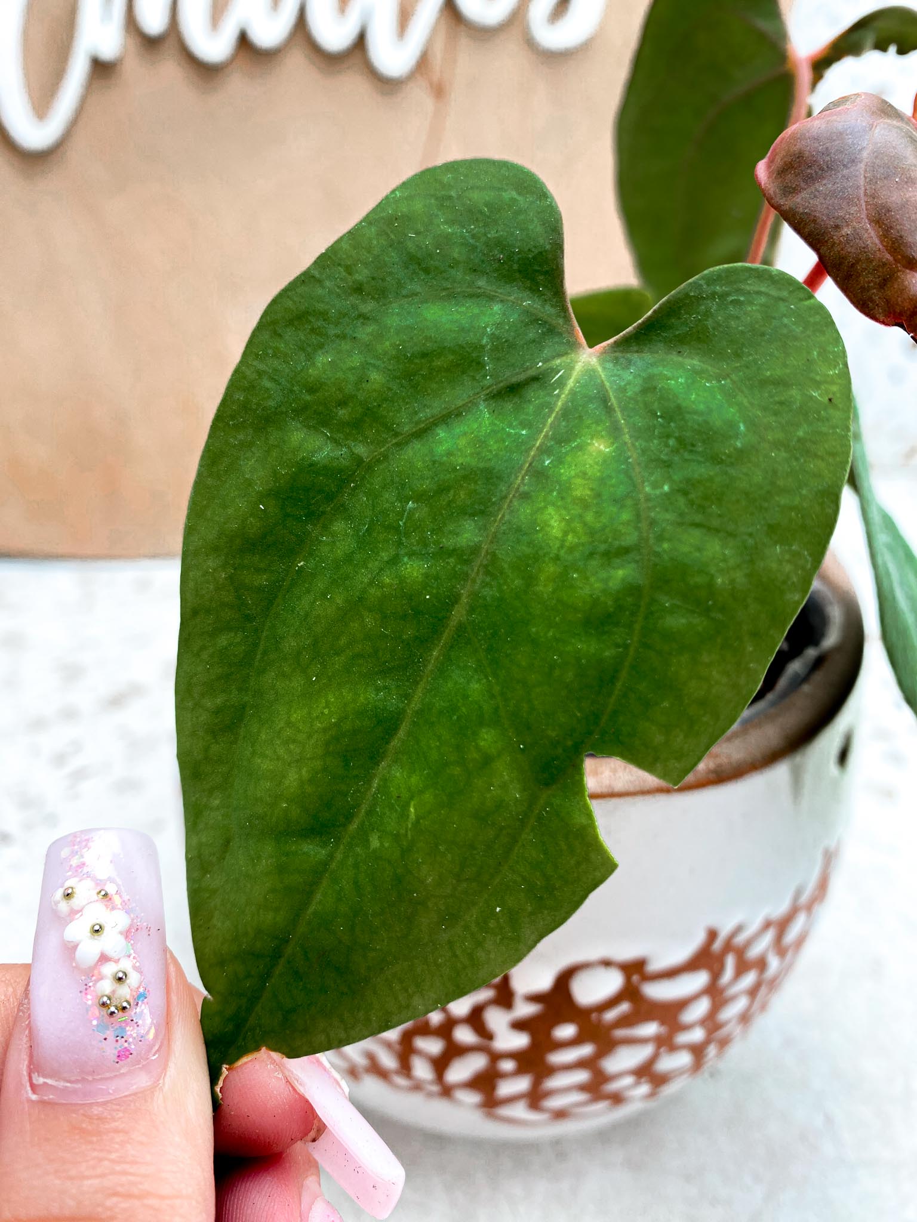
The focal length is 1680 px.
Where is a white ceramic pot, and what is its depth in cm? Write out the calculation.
Pixel: (651, 925)
Edge pixels: (460, 1131), (861, 622)
Apparent span = √((861 - 460)² + (1131 - 622)²) = 648 px
Real span ≈ 9.8 cm
Depth = focal length × real span / apparent span = 1680 × 9.8 / 648 = 25.4 cm
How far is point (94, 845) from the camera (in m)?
0.224
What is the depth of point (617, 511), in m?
0.193
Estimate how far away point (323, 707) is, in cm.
19.8
